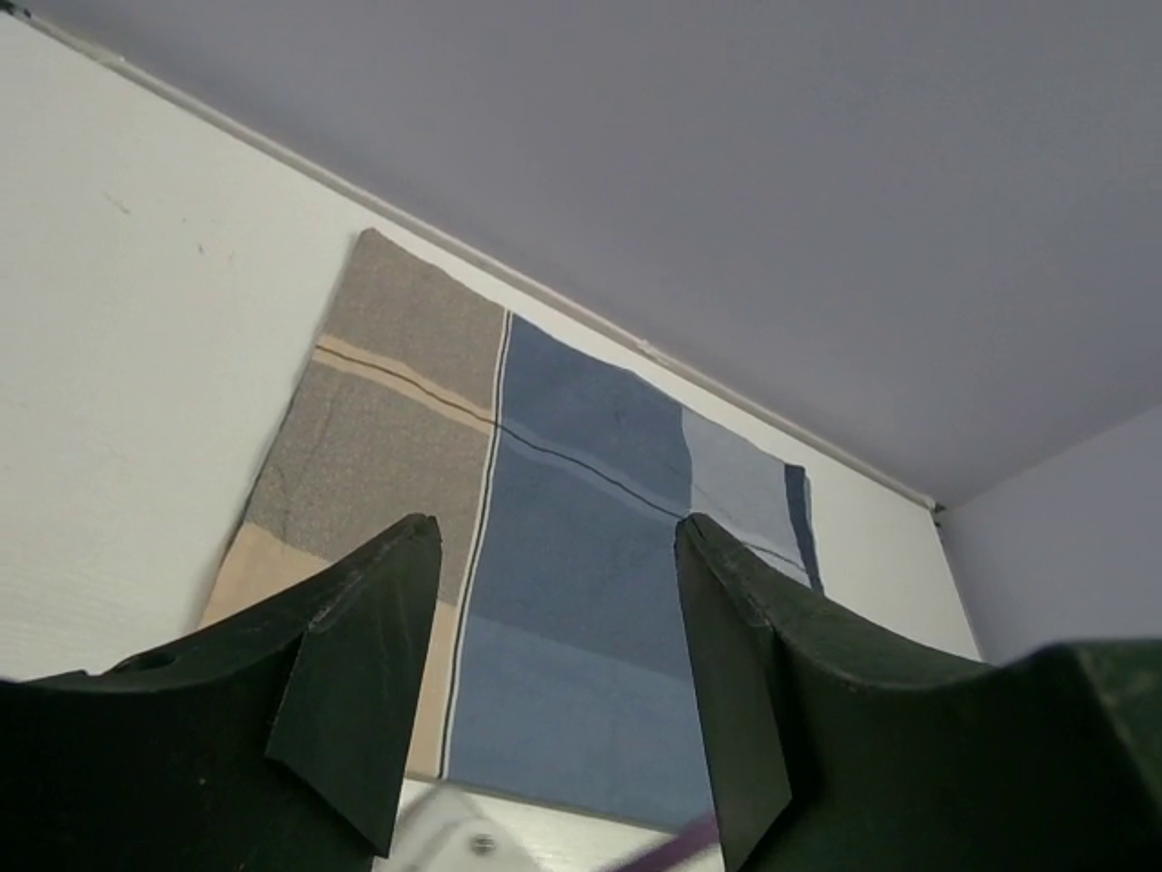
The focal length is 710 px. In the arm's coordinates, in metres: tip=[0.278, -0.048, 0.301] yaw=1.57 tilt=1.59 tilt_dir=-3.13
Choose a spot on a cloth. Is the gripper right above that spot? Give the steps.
Cloth: pixel (558, 467)
Where the gripper would land: (230, 810)
Gap right in the picture ~ 0.170 m
Gap up in the picture ~ 0.277 m
Picture right, in the arm's axes = (cos(yaw), sin(yaw)) = (cos(1.57), sin(1.57)) = (0.001, 1.000)
Picture up, in the arm's axes = (-sin(yaw), cos(yaw)) = (-1.000, 0.001)
Move = gap right * picture right + gap up * picture up = 0.170 * (0.001, 1.000) + 0.277 * (-1.000, 0.001) = (-0.277, 0.170) m
Goal = tip + move = (0.278, -0.048) + (-0.277, 0.170) = (0.001, 0.122) m
Distance to move = sqrt((-0.277)**2 + 0.170**2) = 0.325 m
Lined up (within 0.02 m)? 0.325 >= 0.02, so no
